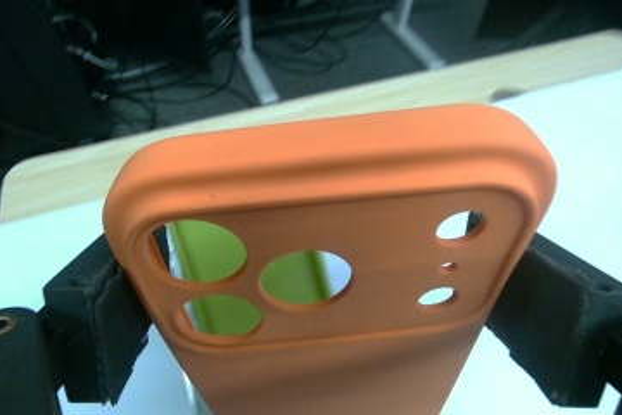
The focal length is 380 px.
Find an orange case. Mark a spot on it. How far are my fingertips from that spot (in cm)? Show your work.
Where the fingertips would meet: at (313, 232), depth ≈ 11.4 cm
Orange case: at (346, 185), depth ≈ 5.6 cm
Ahead = object depth - fingertip depth = 5.6 - 11.4 = -5.8 cm
Right of the fingertips ≈ 0.0 cm
Down from the fingertips ≈ -1.1 cm
Total distance = √(ahead² + right² + down²) = √((-5.8)² + 0.0² + (-1.1)²) = 5.9 cm
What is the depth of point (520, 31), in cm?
136.3
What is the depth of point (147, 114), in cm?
146.5
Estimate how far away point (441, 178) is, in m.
0.055
